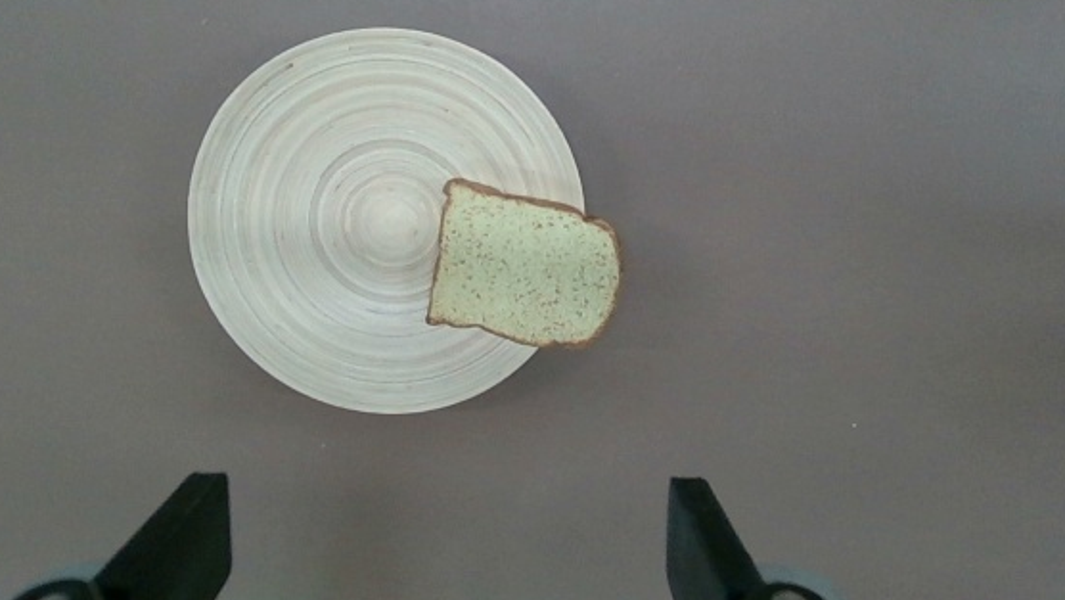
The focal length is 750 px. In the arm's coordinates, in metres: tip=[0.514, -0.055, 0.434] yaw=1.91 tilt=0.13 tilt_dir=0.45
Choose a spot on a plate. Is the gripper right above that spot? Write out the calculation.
Plate: pixel (326, 161)
Going straight down, the gripper lands at: (479, 174)
Gap right in the image ≈ -0.118 m
Gap up in the image ≈ 0.012 m
Image right, in the arm's axes = (cos(yaw), sin(yaw)) = (cos(1.91), sin(1.91)) = (-0.333, 0.943)
Image up, in the arm's axes = (-sin(yaw), cos(yaw)) = (-0.943, -0.333)
Move = gap right · image right + gap up · image up = -0.118 · (-0.333, 0.943) + 0.012 · (-0.943, -0.333) = (0.028, -0.115) m
New position = tip + move = (0.514, -0.055) + (0.028, -0.115) = (0.542, -0.170) m
Length of the move = √(0.028² + (-0.115)²) = 0.118 m
Lined up (within 0.02 m)? 0.118 ≥ 0.02, so no
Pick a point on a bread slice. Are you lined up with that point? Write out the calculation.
Bread slice: pixel (525, 269)
Going straight down, the gripper lands at: (479, 174)
Gap right in the image ≈ 0.034 m
Gap up in the image ≈ -0.067 m
Image right, in the arm's axes = (cos(yaw), sin(yaw)) = (cos(1.91), sin(1.91)) = (-0.333, 0.943)
Image up, in the arm's axes = (-sin(yaw), cos(yaw)) = (-0.943, -0.333)
Move = gap right · image right + gap up · image up = 0.034 · (-0.333, 0.943) + (-0.067) · (-0.943, -0.333) = (0.052, 0.054) m
New position = tip + move = (0.514, -0.055) + (0.052, 0.054) = (0.566, -0.001) m
Length of the move = √(0.052² + 0.054²) = 0.075 m
Lined up (within 0.02 m)? 0.075 ≥ 0.02, so no
